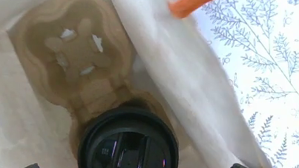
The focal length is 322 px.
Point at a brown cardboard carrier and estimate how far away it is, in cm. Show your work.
Location: (74, 45)
Opposite edges: (42, 97), (134, 50)
Size in pixels = sqrt((134 - 42)**2 + (97 - 50)**2) = 103 px
Physical size ~ 10.9 cm
Distance from the camera = focal length * physical size / size in pixels = 322 * 10.9 / 103 = 34.1 cm
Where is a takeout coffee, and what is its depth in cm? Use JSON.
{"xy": [128, 166], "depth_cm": 27.3}
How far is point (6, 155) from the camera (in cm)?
23.3
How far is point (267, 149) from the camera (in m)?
0.399
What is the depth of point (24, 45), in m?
0.324
